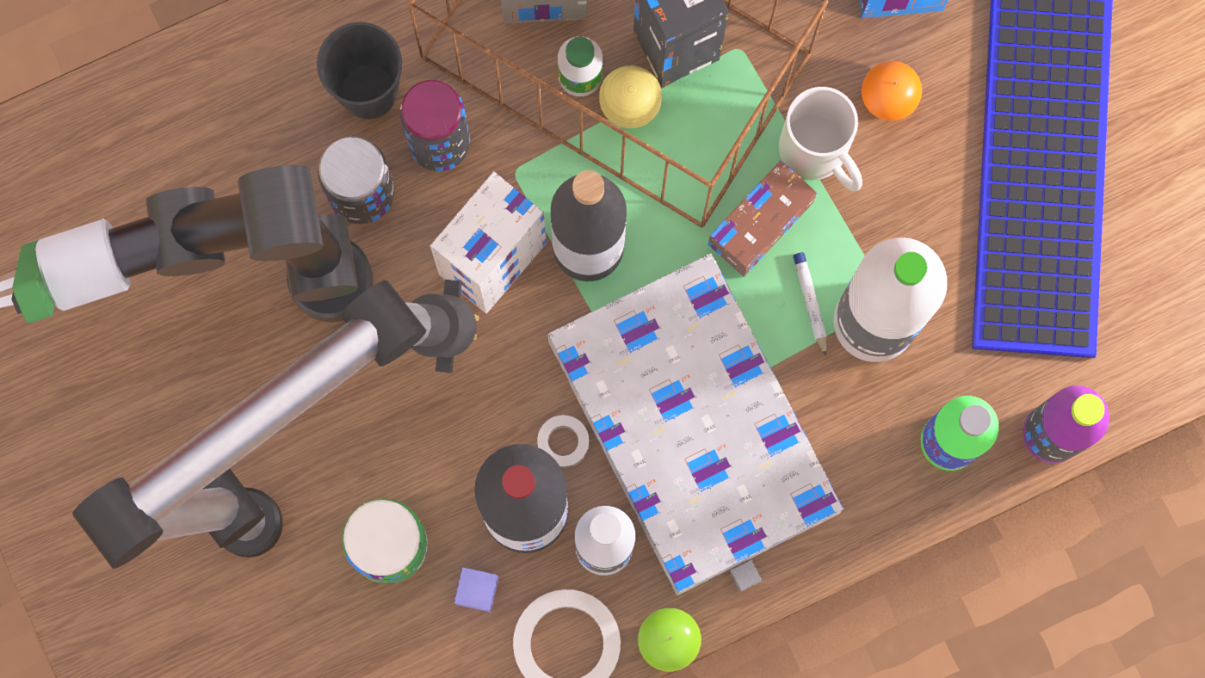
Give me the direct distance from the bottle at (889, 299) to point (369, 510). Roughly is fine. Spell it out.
two feet
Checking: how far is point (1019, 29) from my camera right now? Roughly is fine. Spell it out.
nine feet
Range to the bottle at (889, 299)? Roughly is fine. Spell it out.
eight feet
